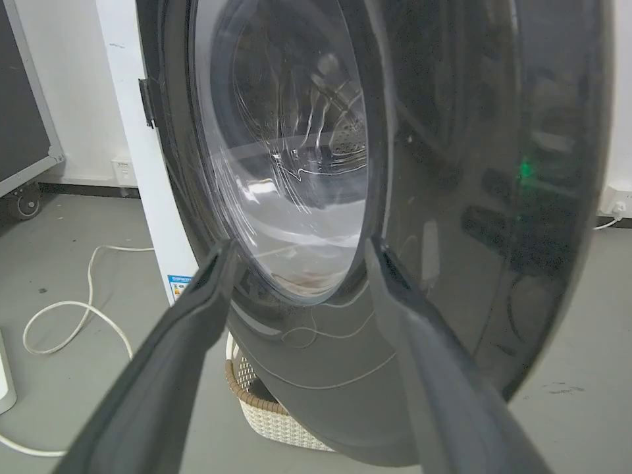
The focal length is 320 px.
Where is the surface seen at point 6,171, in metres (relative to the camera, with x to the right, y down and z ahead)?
(-0.894, -0.189, 0.872)

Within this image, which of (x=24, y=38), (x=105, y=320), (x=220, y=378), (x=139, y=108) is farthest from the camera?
(x=24, y=38)

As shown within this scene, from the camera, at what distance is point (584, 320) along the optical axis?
0.75 metres

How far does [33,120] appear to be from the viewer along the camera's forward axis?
3.075 feet

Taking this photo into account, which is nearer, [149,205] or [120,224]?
[149,205]

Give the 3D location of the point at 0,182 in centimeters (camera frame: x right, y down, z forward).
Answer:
(-89.8, -15.4, 85.6)

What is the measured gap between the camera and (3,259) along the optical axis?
85.0 cm

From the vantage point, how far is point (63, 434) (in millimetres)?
496

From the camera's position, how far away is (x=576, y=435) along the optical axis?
1.760 feet

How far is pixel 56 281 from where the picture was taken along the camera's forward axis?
2.582ft

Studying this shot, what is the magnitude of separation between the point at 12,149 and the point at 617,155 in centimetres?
183.0

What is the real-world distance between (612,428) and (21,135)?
1583mm

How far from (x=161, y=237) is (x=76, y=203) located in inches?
32.27

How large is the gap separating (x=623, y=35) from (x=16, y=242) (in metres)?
1.78

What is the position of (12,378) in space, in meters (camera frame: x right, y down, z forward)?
(-0.570, 0.268, 0.571)

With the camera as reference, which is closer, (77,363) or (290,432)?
(290,432)

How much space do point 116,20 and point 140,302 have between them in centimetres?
58.0

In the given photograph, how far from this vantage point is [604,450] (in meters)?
0.52

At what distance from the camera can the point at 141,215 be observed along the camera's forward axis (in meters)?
1.05

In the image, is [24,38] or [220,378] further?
[24,38]

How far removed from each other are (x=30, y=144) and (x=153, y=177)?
794 millimetres

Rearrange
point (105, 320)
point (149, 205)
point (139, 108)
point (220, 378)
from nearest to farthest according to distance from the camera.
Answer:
point (139, 108) → point (149, 205) → point (220, 378) → point (105, 320)

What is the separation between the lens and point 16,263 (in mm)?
842
